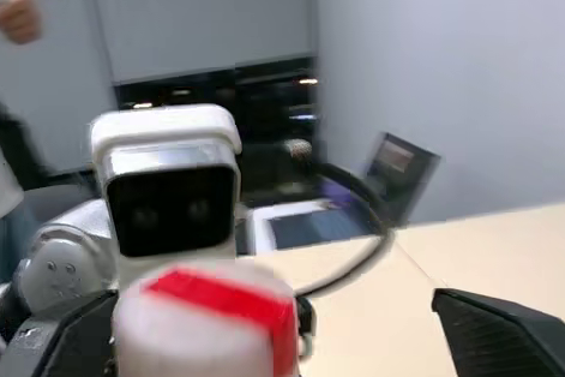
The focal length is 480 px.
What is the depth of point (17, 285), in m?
0.289
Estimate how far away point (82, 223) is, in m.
0.280
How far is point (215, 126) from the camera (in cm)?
14.3
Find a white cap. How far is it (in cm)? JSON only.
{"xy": [204, 330], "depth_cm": 9.0}
